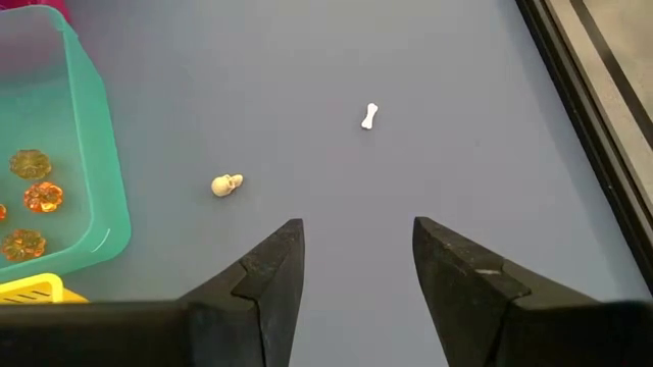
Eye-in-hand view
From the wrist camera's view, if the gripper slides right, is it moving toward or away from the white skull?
away from
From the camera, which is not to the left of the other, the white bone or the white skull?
the white bone
